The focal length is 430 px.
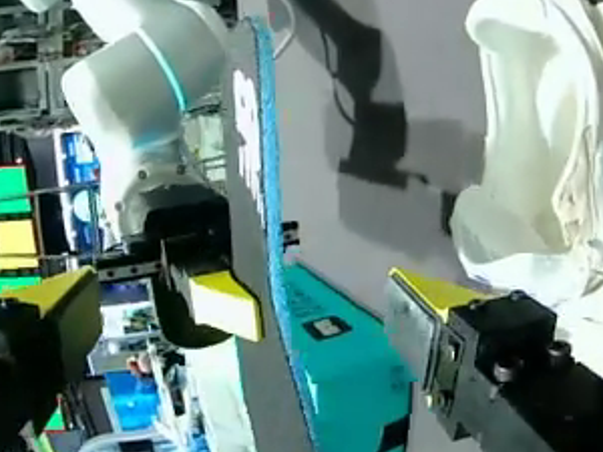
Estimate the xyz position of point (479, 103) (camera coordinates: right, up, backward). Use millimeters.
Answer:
(164, 103, -352)

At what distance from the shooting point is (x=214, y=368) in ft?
16.469

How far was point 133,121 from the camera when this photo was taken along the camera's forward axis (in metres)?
0.366

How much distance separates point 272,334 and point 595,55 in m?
0.216

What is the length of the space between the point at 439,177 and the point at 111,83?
339 millimetres

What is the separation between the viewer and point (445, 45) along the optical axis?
0.371m

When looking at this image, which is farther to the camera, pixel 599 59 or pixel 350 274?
pixel 350 274

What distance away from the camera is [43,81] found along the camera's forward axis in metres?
1.813

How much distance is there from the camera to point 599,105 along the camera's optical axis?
17.6cm

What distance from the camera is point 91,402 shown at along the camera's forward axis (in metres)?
6.326

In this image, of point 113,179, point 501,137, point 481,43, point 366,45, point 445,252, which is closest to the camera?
point 481,43

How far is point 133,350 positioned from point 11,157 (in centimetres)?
375.6

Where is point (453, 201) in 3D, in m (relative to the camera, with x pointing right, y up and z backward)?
(0.154, 0.019, -0.414)

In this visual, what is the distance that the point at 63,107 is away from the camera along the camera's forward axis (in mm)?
1906

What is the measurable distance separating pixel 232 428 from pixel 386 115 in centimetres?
536.3

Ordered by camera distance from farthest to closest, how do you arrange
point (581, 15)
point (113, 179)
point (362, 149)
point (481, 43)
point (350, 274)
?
1. point (350, 274)
2. point (362, 149)
3. point (113, 179)
4. point (481, 43)
5. point (581, 15)

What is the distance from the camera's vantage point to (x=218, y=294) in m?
0.194

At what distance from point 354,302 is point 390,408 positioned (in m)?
0.181

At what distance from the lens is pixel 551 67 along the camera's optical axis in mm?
231

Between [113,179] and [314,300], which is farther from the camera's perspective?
[314,300]

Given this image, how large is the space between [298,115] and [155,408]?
663.6 centimetres

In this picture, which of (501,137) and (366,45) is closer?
(501,137)

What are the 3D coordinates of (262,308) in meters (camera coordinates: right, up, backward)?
(-0.016, -0.036, -0.180)
